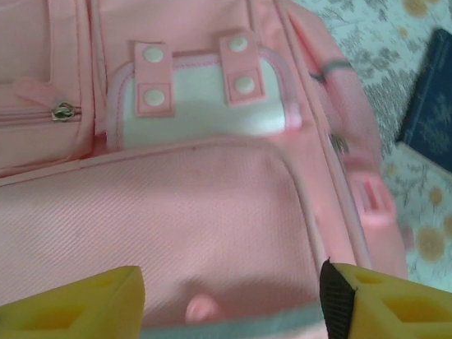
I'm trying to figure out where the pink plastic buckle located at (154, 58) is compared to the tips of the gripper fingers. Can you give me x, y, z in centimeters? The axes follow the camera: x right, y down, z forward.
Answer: (-5.2, -10.4, 12.1)
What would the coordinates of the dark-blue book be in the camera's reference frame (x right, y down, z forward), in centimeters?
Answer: (25.7, -4.5, 37.6)
